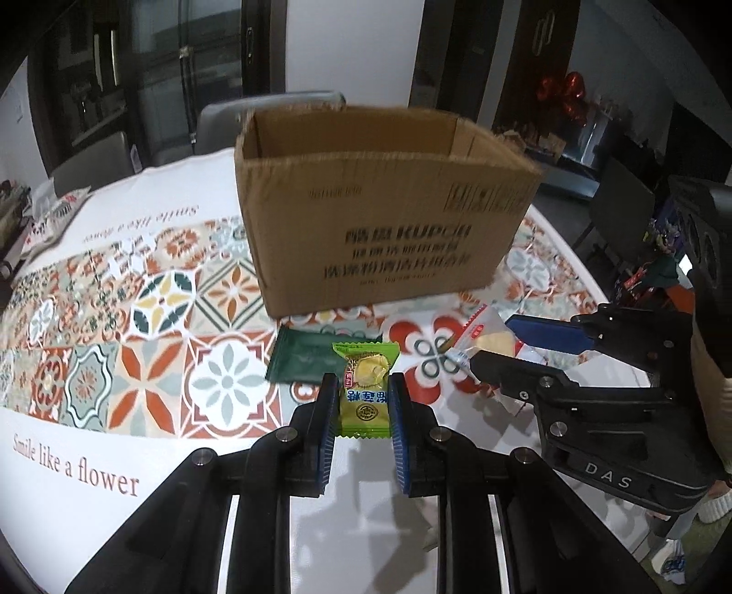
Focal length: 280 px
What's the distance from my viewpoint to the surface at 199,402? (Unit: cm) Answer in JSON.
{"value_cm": 19.6}
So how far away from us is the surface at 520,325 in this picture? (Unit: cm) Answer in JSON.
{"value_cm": 15.1}
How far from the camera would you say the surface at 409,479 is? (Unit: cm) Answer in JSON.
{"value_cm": 6.4}
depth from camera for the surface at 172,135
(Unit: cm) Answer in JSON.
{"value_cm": 102.6}
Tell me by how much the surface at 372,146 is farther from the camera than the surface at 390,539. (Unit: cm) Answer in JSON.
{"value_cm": 12.1}
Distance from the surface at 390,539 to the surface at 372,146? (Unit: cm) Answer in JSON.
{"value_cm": 36.2}
